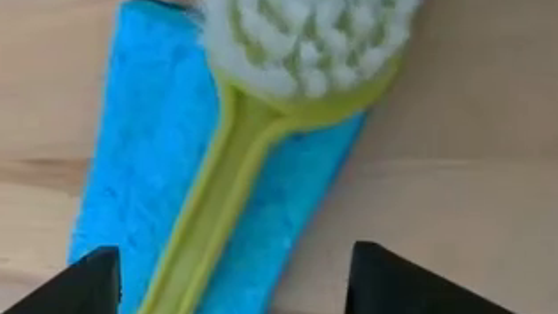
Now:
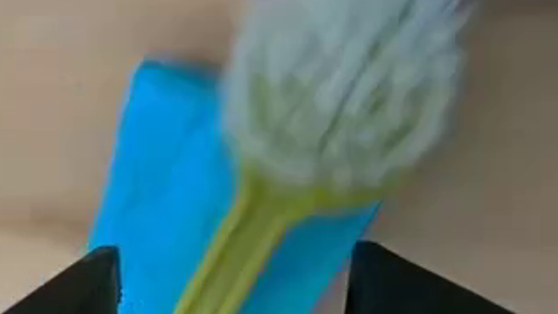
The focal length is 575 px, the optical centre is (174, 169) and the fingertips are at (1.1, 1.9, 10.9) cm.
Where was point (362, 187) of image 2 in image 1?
[339, 95]
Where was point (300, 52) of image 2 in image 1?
out of view
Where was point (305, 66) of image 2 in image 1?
out of view
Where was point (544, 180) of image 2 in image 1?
[520, 84]
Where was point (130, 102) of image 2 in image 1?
[116, 39]
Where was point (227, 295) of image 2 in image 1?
[218, 218]
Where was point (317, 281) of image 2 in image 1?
[307, 196]
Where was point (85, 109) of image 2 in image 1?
[76, 52]
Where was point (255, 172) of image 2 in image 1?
[236, 91]
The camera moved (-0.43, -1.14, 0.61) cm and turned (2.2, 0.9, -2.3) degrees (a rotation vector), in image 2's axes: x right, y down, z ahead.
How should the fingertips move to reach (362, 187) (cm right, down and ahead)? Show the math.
Match in image 1: (339, 95)
Lens distortion: small
Corrected for the turn = (339, 95) rotated by (-2.2, -0.9, 2.3) degrees = (331, 124)
Disparity in y = 124 - 187 = -63 px
Pixels from centre = 124 - 169 = -45 px
Depth = (focal length * move down - pixels from centre * move ahead) / disparity = (575 * (-1.14) - (-45) * 0.61) / (-63) = (-655.5 - (-27.45)) / (-63) = -628.05 / (-63) = 10.0 cm
Right of the camera = (x - centre x) * depth / focal length = (362 - 174) * 10.0 / 575 = 3.3 cm
Down from the camera = (y - centre y) * depth / focal length = (187 - 169) * 10.0 / 575 = 0.3 cm
From the fingertips = (right, down, depth) - fingertips = (3.3, 0.3, 10.0) - (1.1, 1.9, 10.9) = (2.2, -1.6, -0.9) cm
Between the fingers? maybe
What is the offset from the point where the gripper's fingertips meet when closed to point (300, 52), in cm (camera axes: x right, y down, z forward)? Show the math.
Match in image 1: out of view, so can't triangulate
Depth by eye ~ 9.2 cm
Right of the camera = (x - centre x) * depth / focal length = (300 - 174) * 9.2 / 575 = 2.0 cm
Down from the camera = (y - centre y) * depth / focal length = (52 - 169) * 9.2 / 575 = -1.9 cm
From the fingertips = (right, down, depth) - fingertips = (2.0, -1.9, 9.2) - (1.1, 1.9, 10.9) = (0.9, -3.8, -1.7) cm
Between the fingers? no
